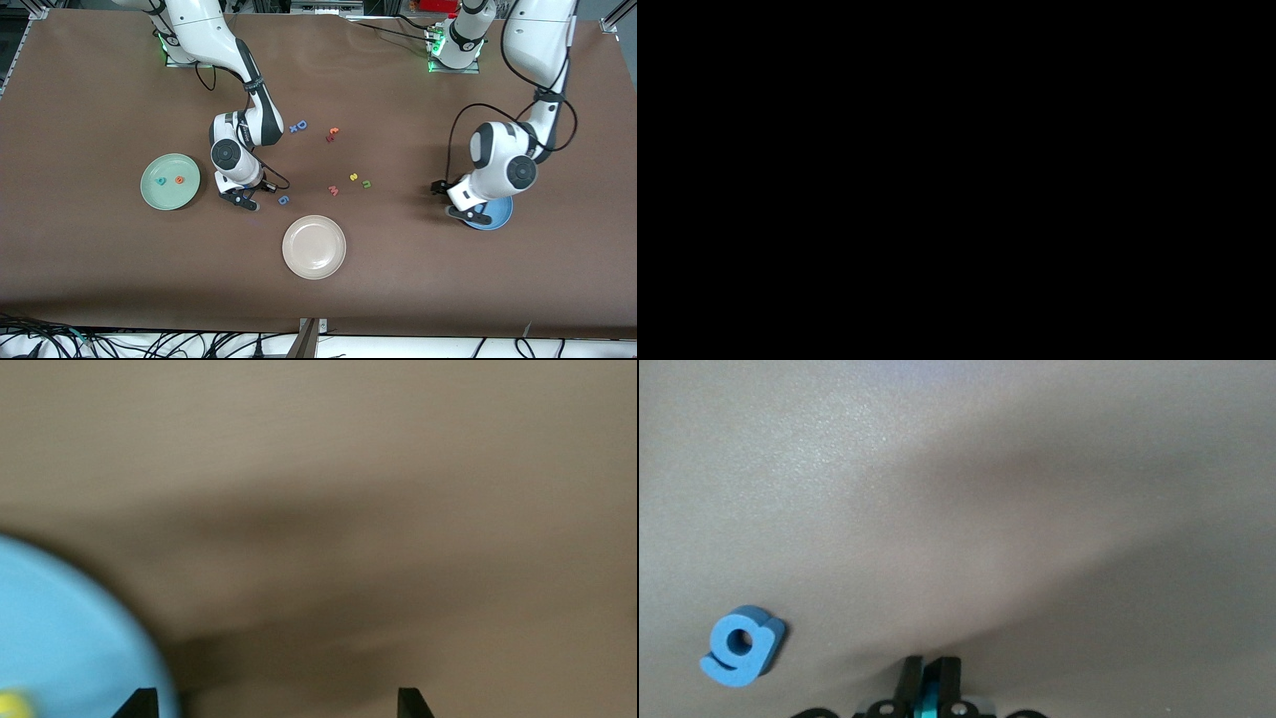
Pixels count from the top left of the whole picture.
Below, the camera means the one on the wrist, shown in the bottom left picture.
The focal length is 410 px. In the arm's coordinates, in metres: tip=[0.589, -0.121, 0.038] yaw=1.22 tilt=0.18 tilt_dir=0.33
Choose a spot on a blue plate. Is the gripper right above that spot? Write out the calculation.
Blue plate: pixel (49, 633)
Spot straight below the gripper: (274, 644)
Offset right in the picture ≈ -0.104 m
Offset up in the picture ≈ 0.017 m
Picture right, in the arm's axes = (cos(yaw), sin(yaw)) = (cos(1.22), sin(1.22)) = (0.344, 0.939)
Picture up, in the arm's axes = (-sin(yaw), cos(yaw)) = (-0.939, 0.344)
Move = offset right * picture right + offset up * picture up = -0.104 * (0.344, 0.939) + 0.017 * (-0.939, 0.344) = (-0.052, -0.092) m
Goal = tip + move = (0.589, -0.121) + (-0.052, -0.092) = (0.537, -0.213) m
Distance to move = sqrt((-0.052)^2 + (-0.092)^2) = 0.106 m
Lined up (within 0.02 m)? 0.106 >= 0.02, so no
